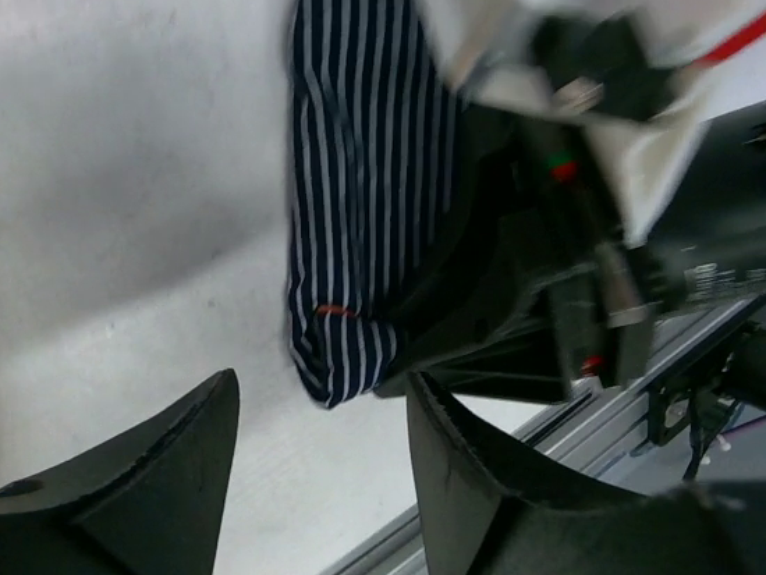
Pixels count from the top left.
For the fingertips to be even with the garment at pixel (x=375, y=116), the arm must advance 4.6 inches.
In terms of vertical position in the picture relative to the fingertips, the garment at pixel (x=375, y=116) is further up.
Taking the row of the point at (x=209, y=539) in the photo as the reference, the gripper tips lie above it.
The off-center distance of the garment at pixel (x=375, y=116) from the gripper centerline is 0.6 inches right.
